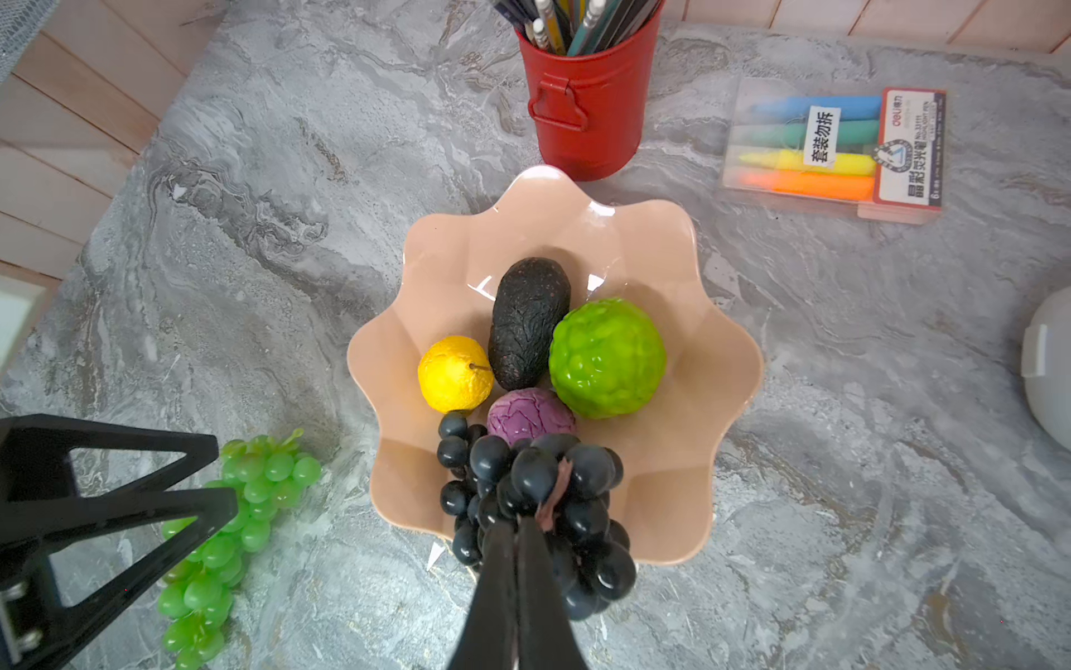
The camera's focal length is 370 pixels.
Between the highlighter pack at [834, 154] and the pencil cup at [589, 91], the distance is 18.7 cm.
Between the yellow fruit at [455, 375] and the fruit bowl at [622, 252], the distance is 14.2 cm.
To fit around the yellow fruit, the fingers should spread 4.8 cm.
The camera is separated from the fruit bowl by 26.7 cm.
